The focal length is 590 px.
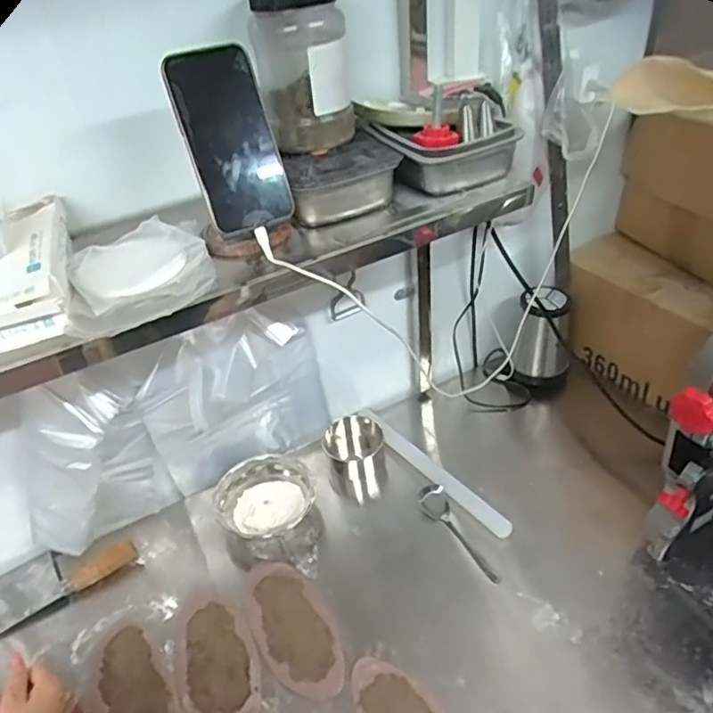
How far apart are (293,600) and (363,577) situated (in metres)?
0.096

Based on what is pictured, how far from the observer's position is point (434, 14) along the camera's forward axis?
2.273 feet

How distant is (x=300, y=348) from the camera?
0.868 metres

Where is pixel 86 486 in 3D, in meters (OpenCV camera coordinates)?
(-0.351, 0.169, 0.769)

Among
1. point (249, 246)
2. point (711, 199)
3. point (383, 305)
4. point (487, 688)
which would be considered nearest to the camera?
point (249, 246)

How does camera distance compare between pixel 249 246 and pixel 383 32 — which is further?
pixel 383 32

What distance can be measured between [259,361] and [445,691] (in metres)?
0.474

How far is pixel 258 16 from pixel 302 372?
18.77 inches

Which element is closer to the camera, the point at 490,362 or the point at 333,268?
the point at 333,268

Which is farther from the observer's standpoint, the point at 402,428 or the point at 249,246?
the point at 402,428

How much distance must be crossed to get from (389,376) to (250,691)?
22.00 inches

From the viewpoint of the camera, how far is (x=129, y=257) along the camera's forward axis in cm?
56.4

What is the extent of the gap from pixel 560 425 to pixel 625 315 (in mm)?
219

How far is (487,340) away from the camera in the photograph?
1.061 meters

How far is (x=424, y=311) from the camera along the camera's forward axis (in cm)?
95.6

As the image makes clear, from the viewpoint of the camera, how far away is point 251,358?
824 mm

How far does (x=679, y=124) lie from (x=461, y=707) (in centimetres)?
72.3

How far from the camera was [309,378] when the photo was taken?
909mm

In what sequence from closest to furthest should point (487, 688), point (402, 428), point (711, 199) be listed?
point (487, 688) < point (711, 199) < point (402, 428)

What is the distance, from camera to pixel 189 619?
76.1cm

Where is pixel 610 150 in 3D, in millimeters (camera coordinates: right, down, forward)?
(371, -301, 863)

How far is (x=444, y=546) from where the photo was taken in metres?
0.819

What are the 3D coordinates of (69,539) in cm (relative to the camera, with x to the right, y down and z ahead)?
(-39.5, 25.2, 81.4)
